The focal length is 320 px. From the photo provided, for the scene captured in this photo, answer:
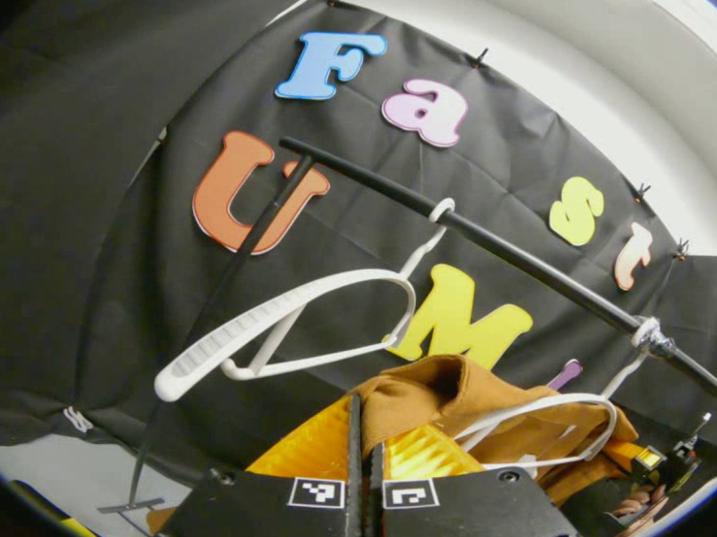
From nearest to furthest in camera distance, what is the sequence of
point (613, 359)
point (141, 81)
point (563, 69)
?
point (141, 81)
point (613, 359)
point (563, 69)

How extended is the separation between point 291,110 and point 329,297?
547mm

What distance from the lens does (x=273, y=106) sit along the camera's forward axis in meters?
0.691

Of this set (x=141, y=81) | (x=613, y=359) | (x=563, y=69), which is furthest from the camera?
(x=563, y=69)

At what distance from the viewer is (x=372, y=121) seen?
706mm

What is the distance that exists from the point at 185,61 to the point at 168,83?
0.265ft

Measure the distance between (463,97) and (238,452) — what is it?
1367 mm

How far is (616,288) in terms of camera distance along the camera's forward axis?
0.685m

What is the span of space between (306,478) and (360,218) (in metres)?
0.669

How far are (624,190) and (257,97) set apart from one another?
1.158m

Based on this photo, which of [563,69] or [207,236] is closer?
[207,236]

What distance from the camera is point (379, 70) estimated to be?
687mm

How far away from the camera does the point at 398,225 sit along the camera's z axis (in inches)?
27.84

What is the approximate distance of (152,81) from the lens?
1.573ft

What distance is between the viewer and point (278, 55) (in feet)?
2.150

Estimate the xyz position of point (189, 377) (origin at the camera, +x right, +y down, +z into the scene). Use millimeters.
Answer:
(-63, 46, 97)

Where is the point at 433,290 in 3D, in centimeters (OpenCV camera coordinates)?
(17.0, 5.7, 69.2)

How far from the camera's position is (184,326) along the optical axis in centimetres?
71.0

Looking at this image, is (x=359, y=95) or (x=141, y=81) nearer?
(x=141, y=81)

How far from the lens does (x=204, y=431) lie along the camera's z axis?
74.5 centimetres

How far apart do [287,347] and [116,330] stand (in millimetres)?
550

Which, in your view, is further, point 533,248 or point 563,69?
point 563,69

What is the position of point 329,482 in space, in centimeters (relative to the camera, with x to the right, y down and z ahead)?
(-0.8, 6.4, 6.3)
